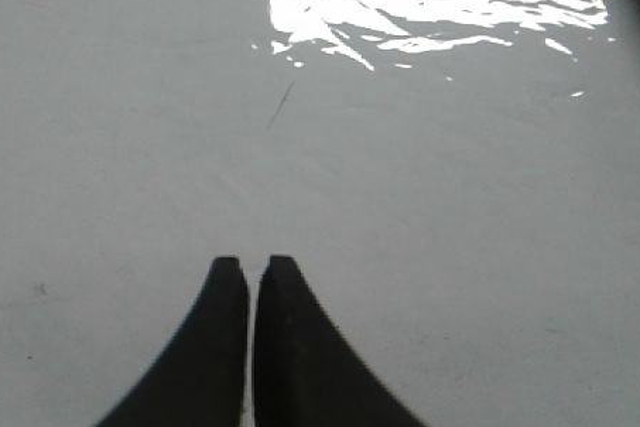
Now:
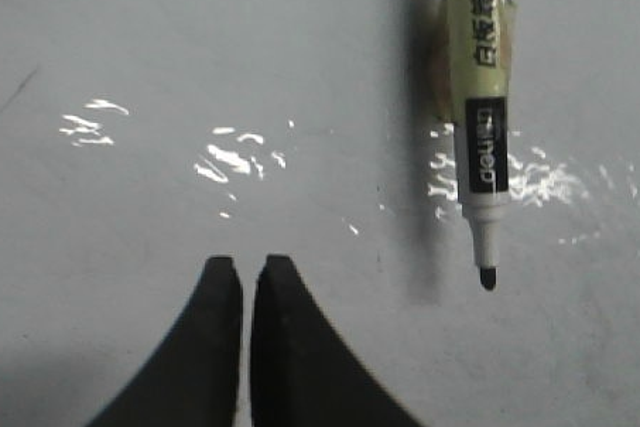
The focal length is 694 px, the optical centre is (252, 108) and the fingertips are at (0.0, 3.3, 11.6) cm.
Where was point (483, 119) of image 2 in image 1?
out of view
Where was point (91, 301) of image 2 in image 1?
[390, 285]
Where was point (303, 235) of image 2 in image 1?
[593, 196]
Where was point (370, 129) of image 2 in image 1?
[626, 79]
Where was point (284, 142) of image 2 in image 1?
[535, 107]
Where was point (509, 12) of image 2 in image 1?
out of view
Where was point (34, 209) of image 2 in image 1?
[318, 203]
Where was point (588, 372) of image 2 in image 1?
out of view
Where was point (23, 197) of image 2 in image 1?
[306, 192]
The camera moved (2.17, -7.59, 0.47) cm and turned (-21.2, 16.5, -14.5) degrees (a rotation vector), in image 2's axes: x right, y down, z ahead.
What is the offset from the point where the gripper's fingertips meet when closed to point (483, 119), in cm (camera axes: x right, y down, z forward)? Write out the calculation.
Match in image 1: out of view, so can't triangulate
Depth by eye ≈ 20.0 cm
Right of the camera = (x − centre x) × depth / focal length = (483 − 252) × 20.0 / 694 = 6.7 cm
Down from the camera = (y − centre y) × depth / focal length = (119 − 108) × 20.0 / 694 = 0.3 cm
From the fingertips = (right, down, depth) − fingertips = (6.7, 0.3, 20.0) − (0.0, 3.3, 11.6) = (6.7, -3.0, 8.4) cm
Between the fingers? no
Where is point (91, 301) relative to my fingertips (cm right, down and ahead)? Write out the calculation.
Match in image 1: (390, 285)
Lens distortion: small
Without the rotation = (390, 285) rotated by (21.2, -16.5, 14.5) degrees = (172, 27)
Parallax in y = 27 − 301 = -274 px
Pixels from centre = 27 − 108 = -81 px
Depth = (focal length × move down − pixels from centre × move ahead) / parallax = (694 × (-7.59) − (-81) × 0.47) / (-274) = (-5267.46 − (-38.07)) / (-274) = -5229.39 / (-274) = 19.1 cm
Right of the camera = (x − centre x) × depth / focal length = (91 − 252) × 19.1 / 694 = -4.4 cm
Down from the camera = (y − centre y) × depth / focal length = (301 − 108) × 19.1 / 694 = 5.3 cm
From the fingertips = (right, down, depth) − fingertips = (-4.4, 5.3, 19.1) − (0.0, 3.3, 11.6) = (-4.4, 2.0, 7.5) cm
Between the fingers? no
